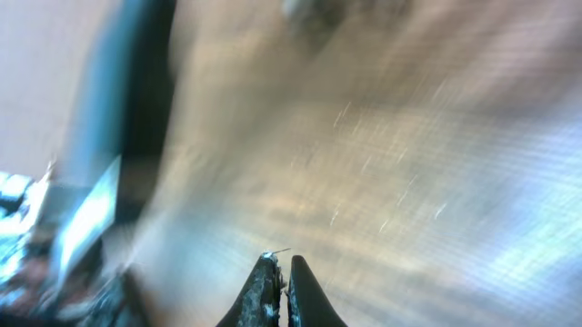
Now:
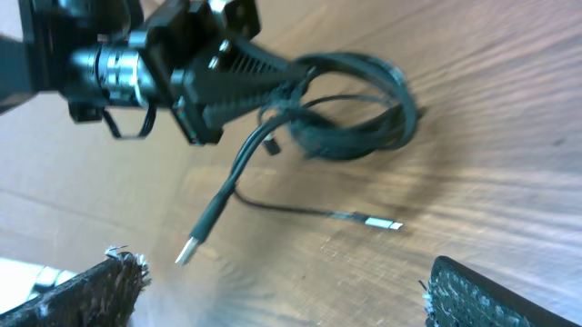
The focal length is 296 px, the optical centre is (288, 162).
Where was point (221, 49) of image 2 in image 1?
out of view
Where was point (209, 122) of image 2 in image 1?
moved
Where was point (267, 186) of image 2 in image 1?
[251, 56]
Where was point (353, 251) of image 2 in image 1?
[391, 118]
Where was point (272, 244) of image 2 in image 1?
[260, 127]
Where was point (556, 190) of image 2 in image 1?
out of view
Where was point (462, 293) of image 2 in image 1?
on the gripper
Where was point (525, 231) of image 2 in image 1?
out of view
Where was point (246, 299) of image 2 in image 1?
[227, 195]
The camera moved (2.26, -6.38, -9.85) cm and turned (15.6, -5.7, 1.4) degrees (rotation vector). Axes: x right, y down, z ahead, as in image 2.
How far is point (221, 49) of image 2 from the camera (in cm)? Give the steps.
Same point in image 1: out of view, so can't triangulate
Depth ≈ 21.0 cm
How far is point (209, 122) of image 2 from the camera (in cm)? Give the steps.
Same point in image 1: it moved, so can't triangulate
Depth ≈ 21.8 cm
